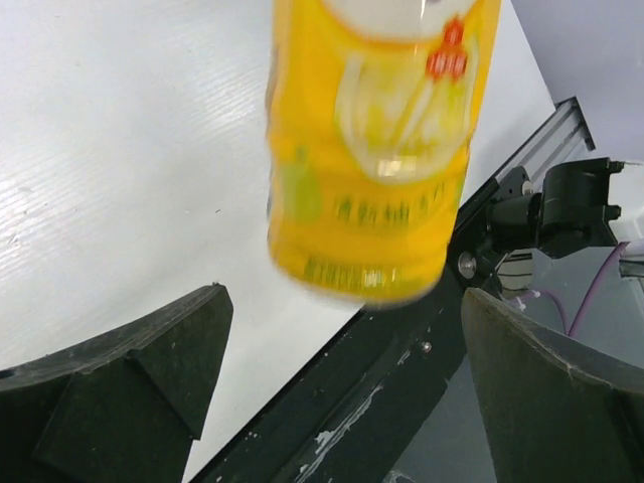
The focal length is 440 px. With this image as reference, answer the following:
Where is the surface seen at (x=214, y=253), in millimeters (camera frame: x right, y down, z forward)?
(-81, 9, 339)

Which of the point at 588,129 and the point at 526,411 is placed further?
the point at 588,129

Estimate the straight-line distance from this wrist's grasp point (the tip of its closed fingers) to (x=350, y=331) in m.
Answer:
0.26

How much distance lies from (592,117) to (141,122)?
0.67 m

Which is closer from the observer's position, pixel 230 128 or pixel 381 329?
pixel 230 128

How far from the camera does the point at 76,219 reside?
0.966ft

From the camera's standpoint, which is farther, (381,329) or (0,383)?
(381,329)

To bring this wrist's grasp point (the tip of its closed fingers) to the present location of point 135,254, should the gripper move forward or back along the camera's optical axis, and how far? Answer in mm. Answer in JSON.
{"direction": "forward", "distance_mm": 161}

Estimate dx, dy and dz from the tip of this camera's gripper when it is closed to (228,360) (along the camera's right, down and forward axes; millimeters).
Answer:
(-78, 72, 187)

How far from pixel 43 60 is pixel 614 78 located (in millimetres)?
701

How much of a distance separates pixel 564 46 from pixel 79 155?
0.66m

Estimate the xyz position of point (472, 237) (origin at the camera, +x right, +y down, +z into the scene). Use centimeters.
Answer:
(17.4, -0.4, 49.1)

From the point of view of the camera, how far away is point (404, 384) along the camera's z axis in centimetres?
42.0

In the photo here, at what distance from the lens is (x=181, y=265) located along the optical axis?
1.069ft

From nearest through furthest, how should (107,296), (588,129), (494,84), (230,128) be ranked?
(107,296)
(230,128)
(494,84)
(588,129)

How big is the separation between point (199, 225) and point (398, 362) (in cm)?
22.8

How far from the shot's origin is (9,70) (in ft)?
0.93

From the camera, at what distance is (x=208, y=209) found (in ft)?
1.12

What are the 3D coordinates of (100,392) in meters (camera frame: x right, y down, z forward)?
(-0.039, 0.027, 0.080)

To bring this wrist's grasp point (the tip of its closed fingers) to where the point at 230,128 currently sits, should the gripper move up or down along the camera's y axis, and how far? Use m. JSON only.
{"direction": "up", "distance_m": 0.109}

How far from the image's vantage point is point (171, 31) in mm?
340

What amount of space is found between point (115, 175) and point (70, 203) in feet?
0.11

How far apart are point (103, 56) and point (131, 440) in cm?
30.0

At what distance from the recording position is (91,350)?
9.2cm

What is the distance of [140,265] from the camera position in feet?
1.02

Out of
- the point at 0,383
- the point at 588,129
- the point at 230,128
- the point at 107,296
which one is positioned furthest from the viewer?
the point at 588,129

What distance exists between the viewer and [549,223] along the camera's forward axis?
0.42 m
